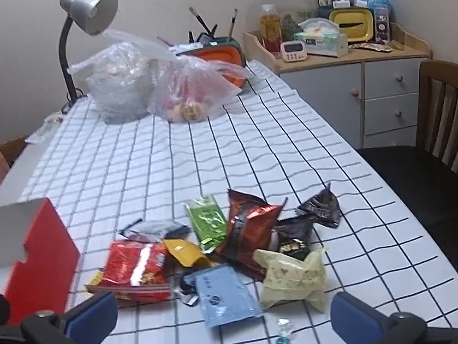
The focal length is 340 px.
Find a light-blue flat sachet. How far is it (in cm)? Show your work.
Position in the image: (226, 299)
Opposite edges: (200, 308), (246, 285)
Apparent span = √((246 − 200)² + (308 − 285)²) = 51 px
Physical span ≈ 5.7 cm
Distance from the camera = focal length × physical span ÷ apparent span = 340 × 5.7 ÷ 51 = 38.0 cm
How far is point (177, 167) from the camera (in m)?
0.632
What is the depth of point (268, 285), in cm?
34.4
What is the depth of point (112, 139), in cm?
80.0
